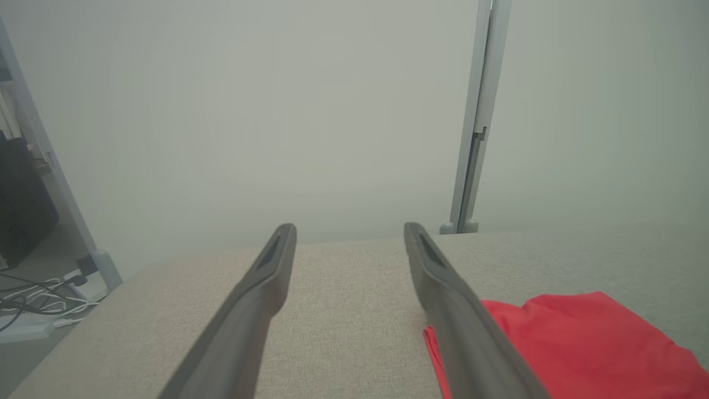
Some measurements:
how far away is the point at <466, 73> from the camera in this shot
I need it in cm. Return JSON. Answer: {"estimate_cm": 61.9}
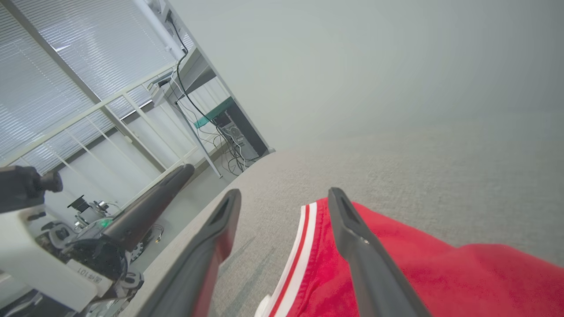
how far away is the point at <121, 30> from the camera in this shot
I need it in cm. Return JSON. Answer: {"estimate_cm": 193.3}
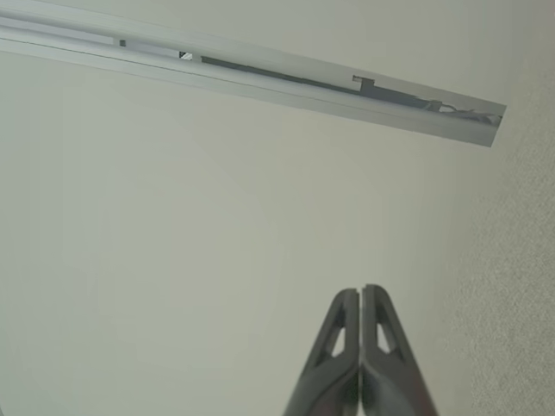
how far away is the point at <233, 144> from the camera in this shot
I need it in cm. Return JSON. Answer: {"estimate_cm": 75.7}
